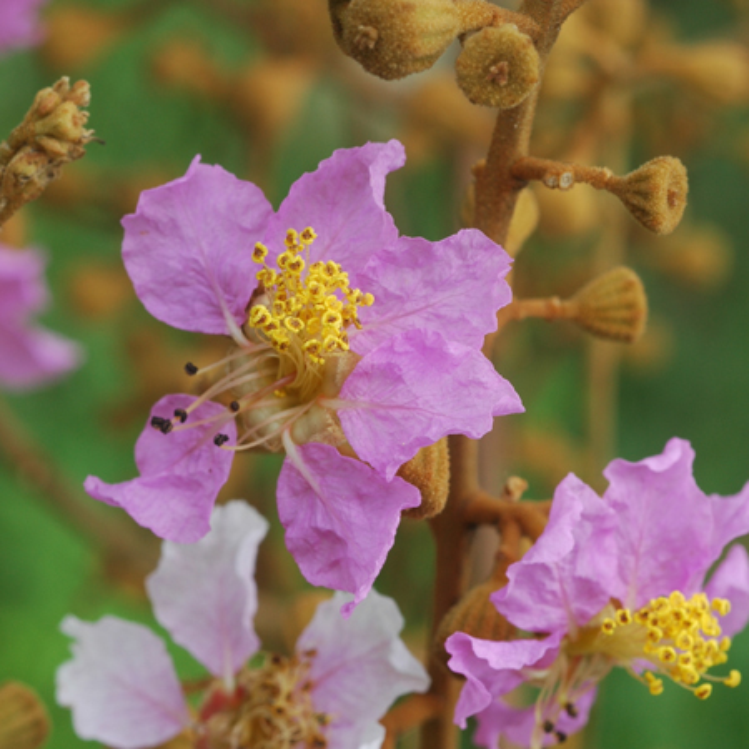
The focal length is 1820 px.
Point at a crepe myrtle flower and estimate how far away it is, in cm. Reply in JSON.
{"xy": [312, 353], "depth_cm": 15.3}
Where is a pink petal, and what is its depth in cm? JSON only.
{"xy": [212, 590], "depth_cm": 17.1}
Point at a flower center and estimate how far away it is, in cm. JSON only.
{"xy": [305, 307], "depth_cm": 15.4}
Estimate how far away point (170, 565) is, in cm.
16.9
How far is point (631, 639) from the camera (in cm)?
15.8
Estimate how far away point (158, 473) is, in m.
0.15
